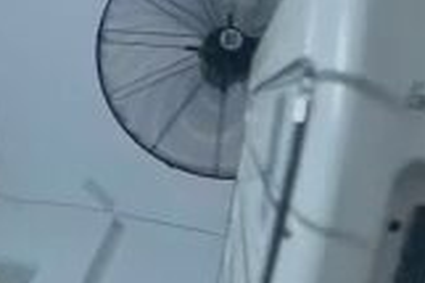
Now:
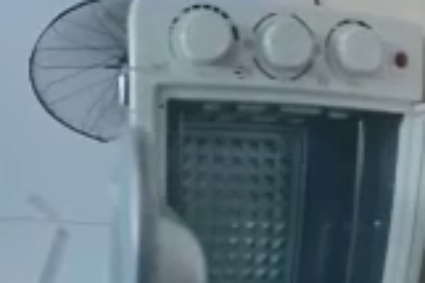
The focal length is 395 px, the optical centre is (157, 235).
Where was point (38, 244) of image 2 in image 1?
[88, 236]
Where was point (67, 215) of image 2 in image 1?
[124, 206]
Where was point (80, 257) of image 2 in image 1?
[133, 256]
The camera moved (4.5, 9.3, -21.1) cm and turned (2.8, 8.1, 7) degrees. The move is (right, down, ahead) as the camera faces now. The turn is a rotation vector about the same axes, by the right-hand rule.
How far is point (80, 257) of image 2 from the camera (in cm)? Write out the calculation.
Same point in image 1: (133, 256)
Lens distortion: small
Without the rotation = (133, 256) rotated by (-2.8, -8.1, -7) degrees = (80, 282)
Shift in y = 282 - 257 = 25 px
Pixels from centre = 282 - 235 = 47 px
Depth = (focal length * move down - pixels from centre * move ahead) / shift = (395 * 9.3 - 47 * (-21.1)) / 25 = (3673.5 - (-991.7)) / 25 = 4665.2 / 25 = 186.6 cm
